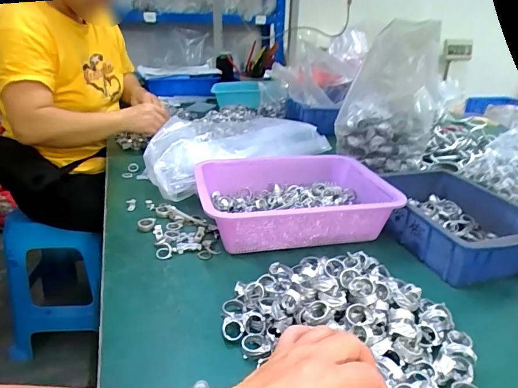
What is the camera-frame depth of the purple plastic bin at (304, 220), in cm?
65.0
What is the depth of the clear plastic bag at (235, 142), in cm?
80.8
